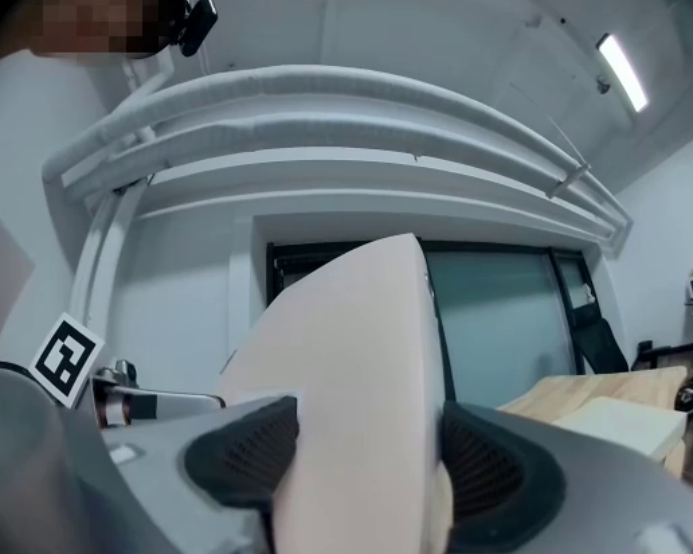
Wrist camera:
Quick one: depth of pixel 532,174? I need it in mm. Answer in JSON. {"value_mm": 985}
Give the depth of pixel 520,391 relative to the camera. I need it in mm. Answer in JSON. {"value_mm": 1051}
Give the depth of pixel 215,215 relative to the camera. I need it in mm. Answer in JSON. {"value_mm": 944}
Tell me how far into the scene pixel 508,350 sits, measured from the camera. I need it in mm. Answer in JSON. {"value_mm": 1170}
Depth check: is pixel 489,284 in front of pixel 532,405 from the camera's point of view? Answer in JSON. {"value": false}
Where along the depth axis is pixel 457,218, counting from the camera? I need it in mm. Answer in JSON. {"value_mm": 1123}
